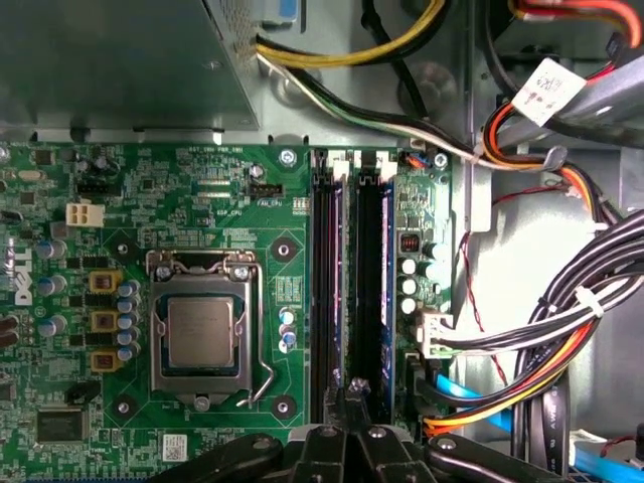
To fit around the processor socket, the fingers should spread 1.2 in.
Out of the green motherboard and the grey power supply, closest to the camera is the grey power supply.
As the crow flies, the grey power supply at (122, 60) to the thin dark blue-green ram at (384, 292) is 5.0 in.
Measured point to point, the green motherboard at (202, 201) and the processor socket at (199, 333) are 2.4 in apart.
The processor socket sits 7.2 in from the camera.
